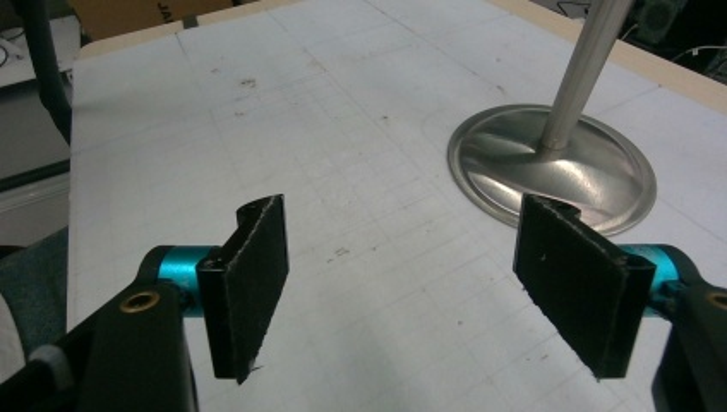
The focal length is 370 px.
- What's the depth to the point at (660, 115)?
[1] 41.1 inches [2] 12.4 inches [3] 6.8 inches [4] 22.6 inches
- 2
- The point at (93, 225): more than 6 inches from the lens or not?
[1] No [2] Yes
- 2
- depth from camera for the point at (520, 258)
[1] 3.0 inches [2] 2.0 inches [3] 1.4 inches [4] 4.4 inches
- 4
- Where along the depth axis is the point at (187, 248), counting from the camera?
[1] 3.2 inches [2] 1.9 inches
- 1
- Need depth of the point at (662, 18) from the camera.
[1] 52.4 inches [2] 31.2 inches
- 1
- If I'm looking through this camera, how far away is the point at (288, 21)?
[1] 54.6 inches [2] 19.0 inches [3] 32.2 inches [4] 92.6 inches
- 2
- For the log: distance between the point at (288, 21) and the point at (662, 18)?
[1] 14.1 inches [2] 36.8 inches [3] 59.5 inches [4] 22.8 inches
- 3
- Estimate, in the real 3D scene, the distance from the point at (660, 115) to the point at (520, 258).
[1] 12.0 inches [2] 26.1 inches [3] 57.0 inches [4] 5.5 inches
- 1
